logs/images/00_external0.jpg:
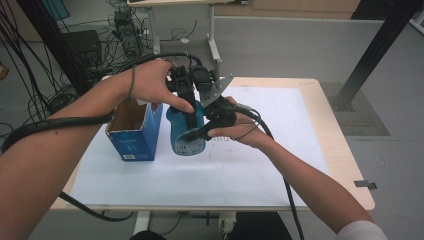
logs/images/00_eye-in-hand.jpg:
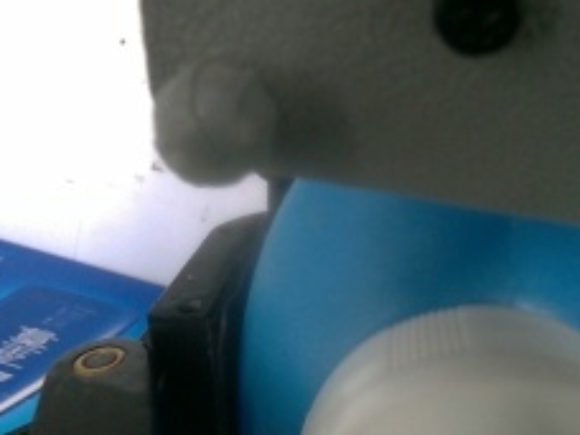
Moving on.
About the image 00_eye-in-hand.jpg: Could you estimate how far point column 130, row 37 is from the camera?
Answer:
The camera is separated from point column 130, row 37 by 34.2 cm.
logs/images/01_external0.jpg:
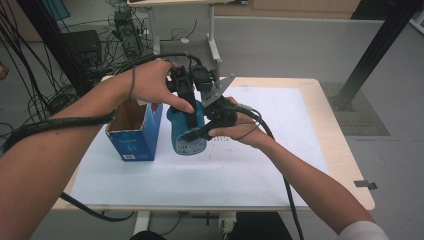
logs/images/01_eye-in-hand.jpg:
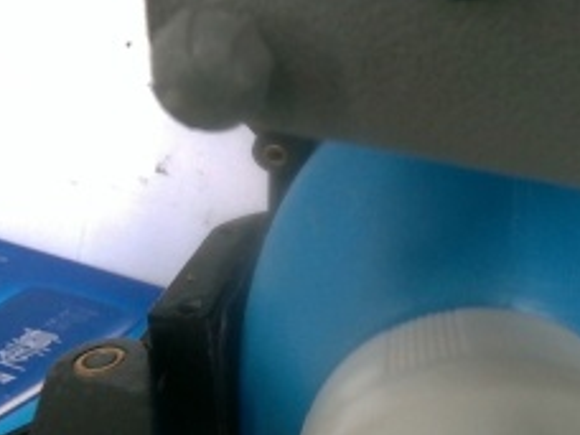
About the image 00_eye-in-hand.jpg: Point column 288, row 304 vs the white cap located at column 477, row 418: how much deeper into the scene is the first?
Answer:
Compared with the white cap located at column 477, row 418, point column 288, row 304 is farther from the lens by 2.8 cm.
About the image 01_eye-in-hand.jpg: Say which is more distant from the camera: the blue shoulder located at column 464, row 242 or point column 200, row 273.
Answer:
Of the blue shoulder located at column 464, row 242 and point column 200, row 273, the more remote from the camera is point column 200, row 273.
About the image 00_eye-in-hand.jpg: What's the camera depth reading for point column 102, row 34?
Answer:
The depth of point column 102, row 34 is 34.5 cm.
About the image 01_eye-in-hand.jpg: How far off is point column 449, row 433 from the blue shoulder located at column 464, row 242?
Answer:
The direct distance between the blue shoulder located at column 464, row 242 and point column 449, row 433 works out to 2.5 cm.
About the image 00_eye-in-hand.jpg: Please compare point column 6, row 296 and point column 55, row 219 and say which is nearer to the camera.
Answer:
Weighing point column 6, row 296 against point column 55, row 219 for camera distance, the nearer is point column 6, row 296.
